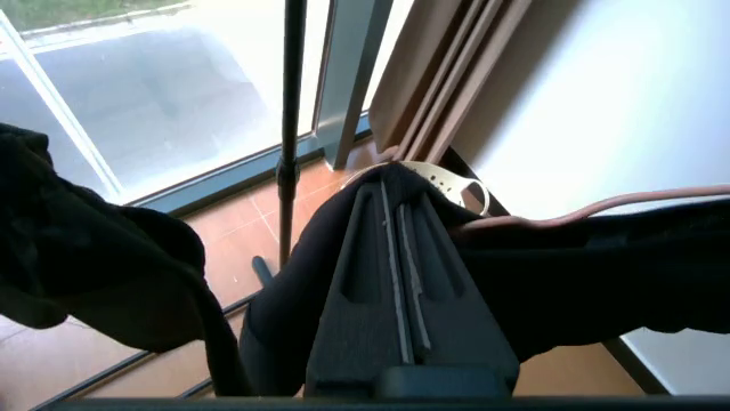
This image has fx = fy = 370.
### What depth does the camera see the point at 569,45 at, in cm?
105.9

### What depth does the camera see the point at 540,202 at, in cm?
141.4

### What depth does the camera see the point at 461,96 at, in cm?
121.3

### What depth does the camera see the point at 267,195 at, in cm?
145.2

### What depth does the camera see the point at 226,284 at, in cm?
124.4

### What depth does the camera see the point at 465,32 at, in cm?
104.7

